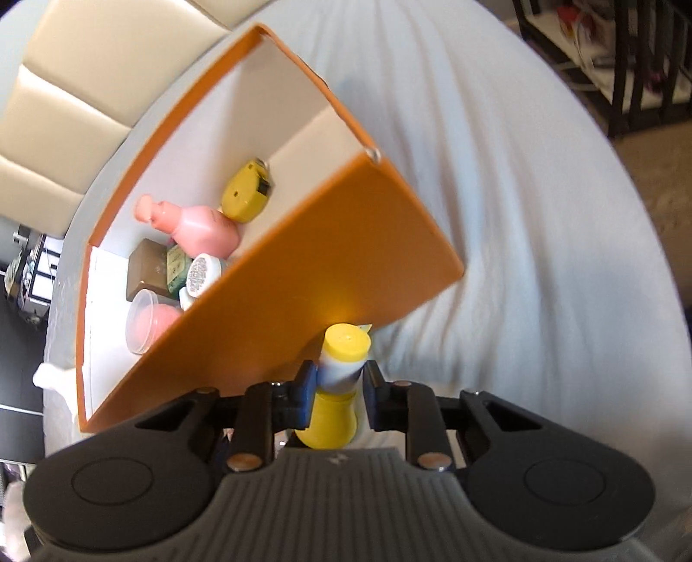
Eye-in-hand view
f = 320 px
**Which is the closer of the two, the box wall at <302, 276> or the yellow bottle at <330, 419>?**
box wall

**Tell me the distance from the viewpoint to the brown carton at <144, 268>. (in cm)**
28.8

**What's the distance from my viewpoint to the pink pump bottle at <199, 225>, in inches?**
10.1

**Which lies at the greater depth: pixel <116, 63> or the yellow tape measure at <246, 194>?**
pixel <116, 63>

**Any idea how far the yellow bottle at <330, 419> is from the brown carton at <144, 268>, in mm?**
256

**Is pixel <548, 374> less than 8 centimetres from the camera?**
Nope

